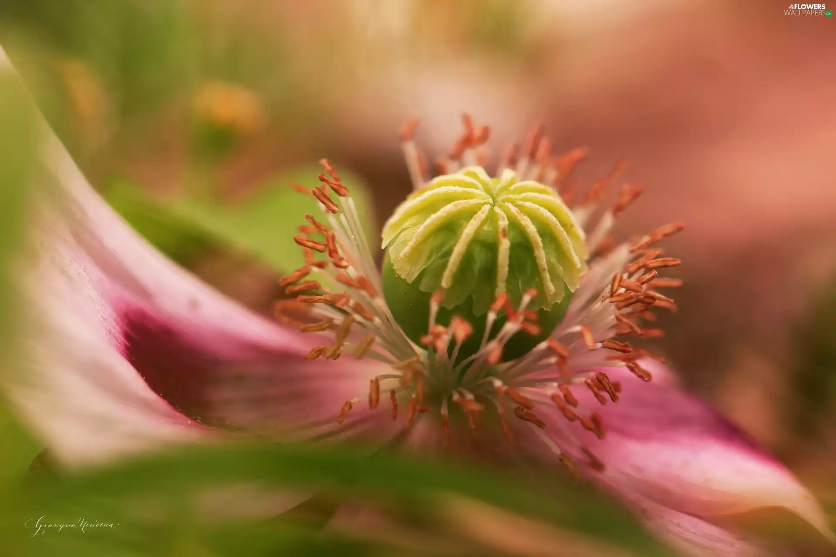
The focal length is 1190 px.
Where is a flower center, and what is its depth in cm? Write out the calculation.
Pixel: (484, 295)
Edges: (283, 278), (675, 308)
Apparent size = √((675 - 283)² + (308 - 278)²) = 393 px
True size ≈ 3.1 cm
Distance = focal length × true size / apparent size = 1190 × 3.1 / 393 = 9.4 cm
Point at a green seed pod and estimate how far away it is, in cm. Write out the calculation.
Pixel: (481, 253)
Edges: (385, 260), (585, 246)
Apparent size = √((585 - 385)² + (260 - 246)²) = 200 px
True size ≈ 1.6 cm
Distance = focal length × true size / apparent size = 1190 × 1.6 / 200 = 9.5 cm
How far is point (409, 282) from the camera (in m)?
0.093
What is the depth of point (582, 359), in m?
0.100
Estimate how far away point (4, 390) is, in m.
0.065
